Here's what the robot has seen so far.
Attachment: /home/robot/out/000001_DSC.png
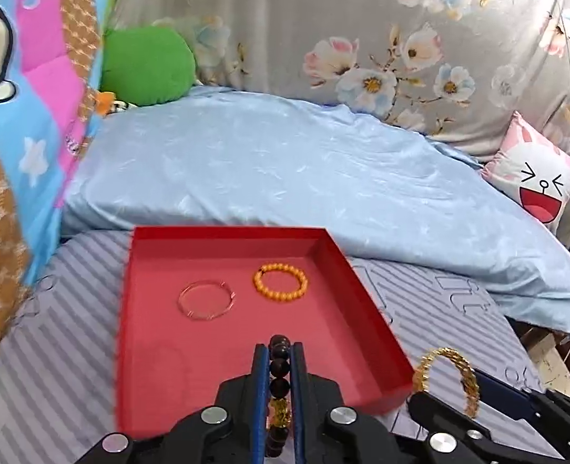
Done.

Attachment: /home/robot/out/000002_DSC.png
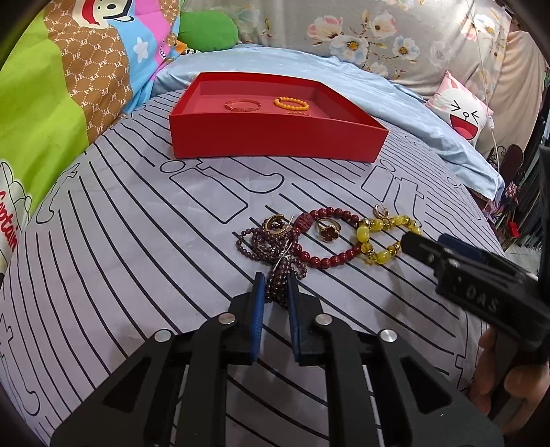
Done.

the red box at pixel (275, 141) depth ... 20.1 centimeters.
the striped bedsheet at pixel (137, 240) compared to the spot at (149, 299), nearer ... The spot at (149, 299).
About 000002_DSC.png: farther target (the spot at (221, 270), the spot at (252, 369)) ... The spot at (221, 270).
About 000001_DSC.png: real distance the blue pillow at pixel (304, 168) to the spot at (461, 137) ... 90.2 centimeters.
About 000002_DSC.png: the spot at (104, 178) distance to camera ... 16.1 centimeters.
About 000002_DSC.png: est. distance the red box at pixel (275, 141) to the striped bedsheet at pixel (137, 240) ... 15.5 centimeters.
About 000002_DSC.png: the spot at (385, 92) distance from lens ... 63.8 centimeters.
